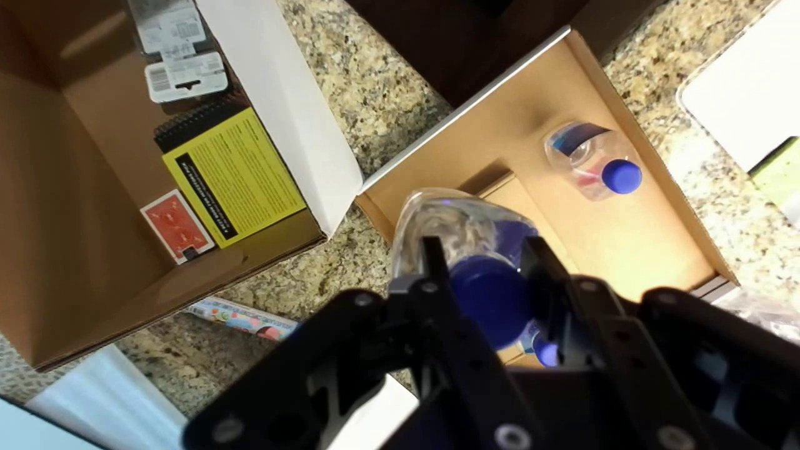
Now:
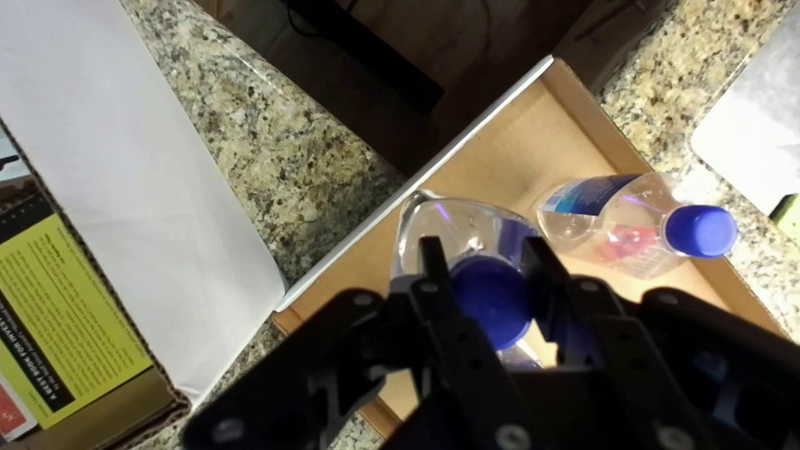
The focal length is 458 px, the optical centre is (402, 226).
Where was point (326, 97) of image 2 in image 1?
out of view
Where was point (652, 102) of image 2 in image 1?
[654, 62]
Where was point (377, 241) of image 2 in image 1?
[426, 153]
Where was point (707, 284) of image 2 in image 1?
[671, 207]
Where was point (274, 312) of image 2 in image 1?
[356, 196]
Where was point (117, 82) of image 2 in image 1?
[274, 53]
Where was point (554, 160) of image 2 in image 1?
[565, 104]
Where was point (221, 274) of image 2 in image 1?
[332, 175]
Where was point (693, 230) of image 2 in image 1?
[613, 176]
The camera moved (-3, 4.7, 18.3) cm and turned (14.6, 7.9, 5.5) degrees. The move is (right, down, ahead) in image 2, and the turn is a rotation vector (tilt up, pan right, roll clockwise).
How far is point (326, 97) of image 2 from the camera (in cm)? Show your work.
Same point in image 1: out of view, so can't triangulate
Depth ≈ 123.9 cm
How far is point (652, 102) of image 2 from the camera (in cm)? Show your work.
Same point in image 1: (654, 62)
Lens distortion: small
Corrected for the turn = (654, 62) rotated by (-14.6, -7.9, -5.5) degrees = (556, 173)
Parallax in x = 556 − 652 = -96 px
Pixels from centre = 556 − 402 = 154 px
Depth = (focal length × move right − pixels from centre × move ahead) ÷ parallax = (458 × (-3) − 154 × 18.3) ÷ (-96) = (-1374 − 2818.2) ÷ (-96) = -4192.2 ÷ (-96) = 43.7 cm
